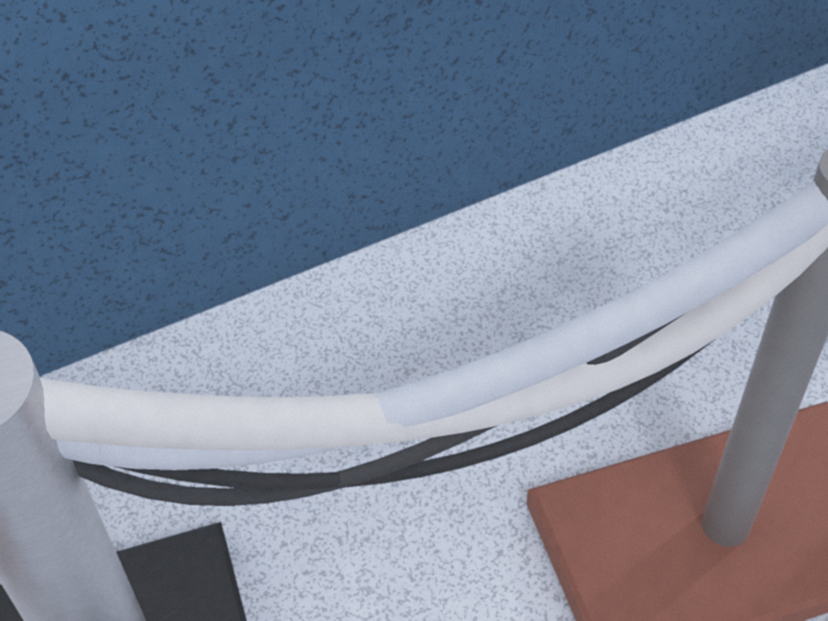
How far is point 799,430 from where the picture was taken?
48.3cm

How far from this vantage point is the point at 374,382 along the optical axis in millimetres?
519

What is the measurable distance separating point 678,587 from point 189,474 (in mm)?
199

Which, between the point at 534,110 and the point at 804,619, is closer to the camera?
the point at 804,619

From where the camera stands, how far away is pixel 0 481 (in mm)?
280

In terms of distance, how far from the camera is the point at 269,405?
316mm

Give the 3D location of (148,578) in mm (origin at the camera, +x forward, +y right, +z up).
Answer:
(451, -93, -94)

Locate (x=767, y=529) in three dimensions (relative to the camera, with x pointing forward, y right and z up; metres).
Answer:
(0.458, 0.126, -0.078)

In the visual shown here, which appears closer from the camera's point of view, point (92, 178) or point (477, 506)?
point (477, 506)

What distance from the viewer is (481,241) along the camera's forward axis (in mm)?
563

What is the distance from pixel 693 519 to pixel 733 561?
20 mm

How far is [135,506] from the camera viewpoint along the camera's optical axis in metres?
0.486

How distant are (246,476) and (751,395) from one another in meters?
0.156

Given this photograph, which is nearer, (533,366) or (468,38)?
(533,366)

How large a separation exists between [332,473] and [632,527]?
6.00 inches

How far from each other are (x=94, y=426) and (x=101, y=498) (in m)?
0.209

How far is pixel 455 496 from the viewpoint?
1.594 feet

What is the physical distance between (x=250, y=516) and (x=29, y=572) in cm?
17.4

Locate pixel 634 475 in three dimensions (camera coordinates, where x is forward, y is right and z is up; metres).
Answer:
(0.473, 0.081, -0.061)

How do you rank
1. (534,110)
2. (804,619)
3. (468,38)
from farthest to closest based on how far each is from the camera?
(534,110), (468,38), (804,619)

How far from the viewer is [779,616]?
44.0cm

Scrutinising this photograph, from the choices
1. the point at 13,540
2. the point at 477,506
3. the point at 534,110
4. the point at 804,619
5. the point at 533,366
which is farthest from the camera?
the point at 534,110

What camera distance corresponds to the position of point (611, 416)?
50.7 cm
